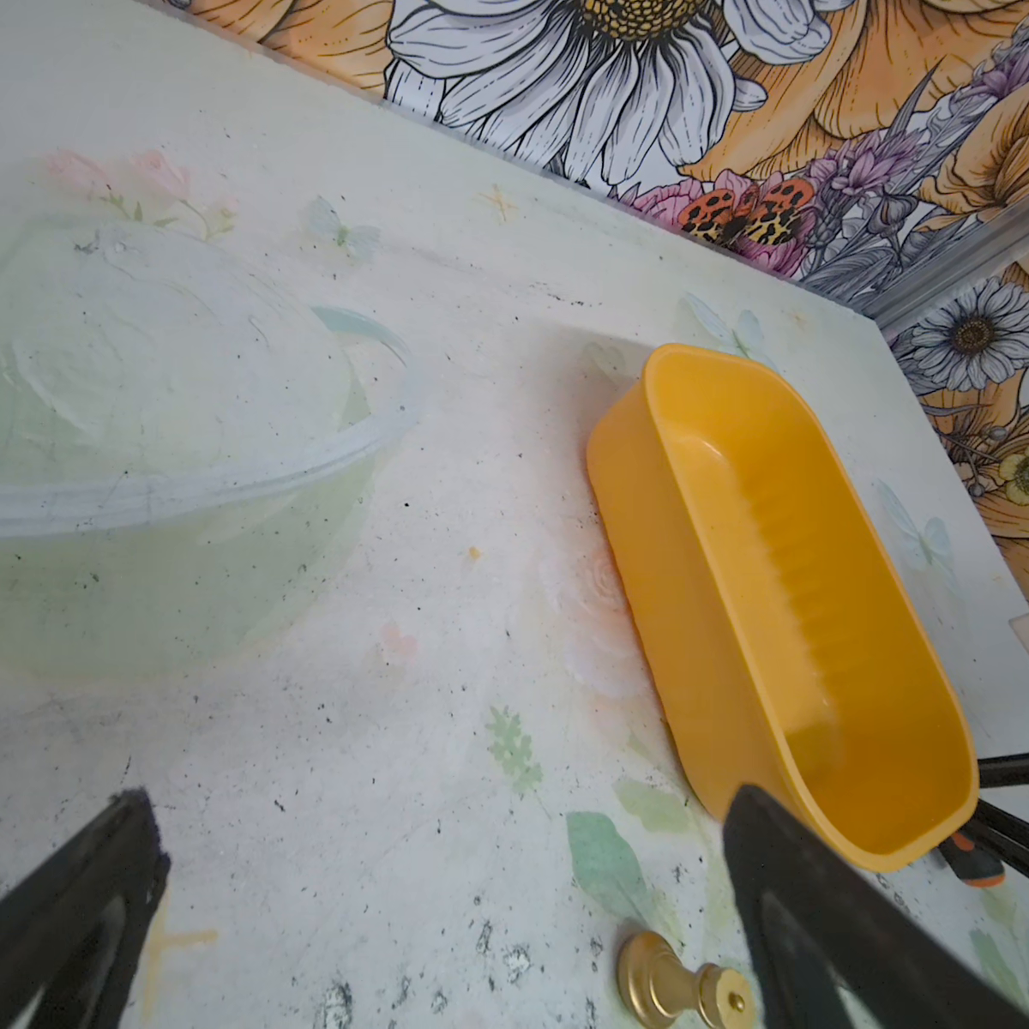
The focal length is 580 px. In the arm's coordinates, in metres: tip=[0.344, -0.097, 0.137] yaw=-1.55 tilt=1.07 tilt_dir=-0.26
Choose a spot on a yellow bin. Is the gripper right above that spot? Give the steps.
Yellow bin: at (800, 680)
Going straight down, the gripper lands at: (269, 852)
Error right in the picture ≈ 0.317 m
Error up in the picture ≈ 0.086 m
Picture right, in the arm's axes = (cos(yaw), sin(yaw)) = (cos(-1.55), sin(-1.55)) = (0.021, -1.000)
Picture up, in the arm's axes = (-sin(yaw), cos(yaw)) = (1.000, 0.021)
Move = error right × picture right + error up × picture up = 0.317 × (0.021, -1.000) + 0.086 × (1.000, 0.021) = (0.093, -0.315) m
New position = tip + move = (0.344, -0.097) + (0.093, -0.315) = (0.437, -0.412) m
Length of the move = √(0.093² + (-0.315)²) = 0.328 m
Lined up (within 0.02 m)? 0.328 ≥ 0.02, so no
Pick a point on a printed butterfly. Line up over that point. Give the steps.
Printed butterfly: at (354, 241)
Going straight down, the gripper lands at: (269, 852)
Error right in the picture ≈ 0.006 m
Error up in the picture ≈ 0.292 m
Picture right, in the arm's axes = (cos(yaw), sin(yaw)) = (cos(-1.55), sin(-1.55)) = (0.021, -1.000)
Picture up, in the arm's axes = (-sin(yaw), cos(yaw)) = (1.000, 0.021)
Move = error right × picture right + error up × picture up = 0.006 × (0.021, -1.000) + 0.292 × (1.000, 0.021) = (0.292, 0.000) m
New position = tip + move = (0.344, -0.097) + (0.292, 0.000) = (0.636, -0.097) m
Length of the move = √(0.292² + 0.000²) = 0.292 m
Lined up already (within 0.02 m)? 0.292 ≥ 0.02, so no
